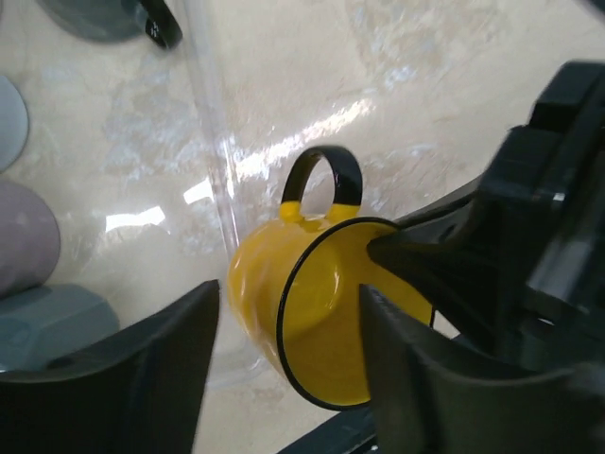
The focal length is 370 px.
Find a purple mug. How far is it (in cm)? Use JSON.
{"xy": [30, 238], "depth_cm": 23.9}
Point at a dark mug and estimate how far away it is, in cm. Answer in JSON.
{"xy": [106, 21], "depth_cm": 25.0}
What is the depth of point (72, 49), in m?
0.27
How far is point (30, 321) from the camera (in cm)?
20.3
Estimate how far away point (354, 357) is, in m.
0.19
